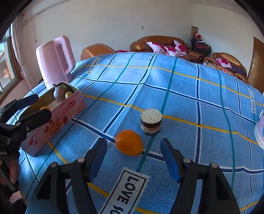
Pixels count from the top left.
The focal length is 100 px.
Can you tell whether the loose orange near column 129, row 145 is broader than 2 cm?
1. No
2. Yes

2

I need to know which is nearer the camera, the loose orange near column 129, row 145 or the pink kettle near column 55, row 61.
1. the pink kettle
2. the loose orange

2

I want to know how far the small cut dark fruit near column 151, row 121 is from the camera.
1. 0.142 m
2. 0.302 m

1

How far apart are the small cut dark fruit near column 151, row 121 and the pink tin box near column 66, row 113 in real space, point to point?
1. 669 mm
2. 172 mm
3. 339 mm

2

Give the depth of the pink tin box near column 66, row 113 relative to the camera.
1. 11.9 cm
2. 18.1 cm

2

